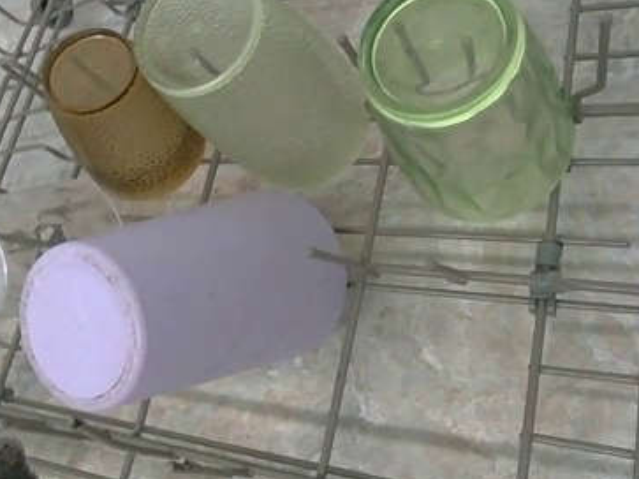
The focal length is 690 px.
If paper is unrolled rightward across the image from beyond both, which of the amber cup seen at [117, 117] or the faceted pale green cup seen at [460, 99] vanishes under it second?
the faceted pale green cup
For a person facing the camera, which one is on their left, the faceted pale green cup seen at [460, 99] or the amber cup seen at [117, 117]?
the faceted pale green cup
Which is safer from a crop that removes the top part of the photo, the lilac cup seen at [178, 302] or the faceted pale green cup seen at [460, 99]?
the lilac cup
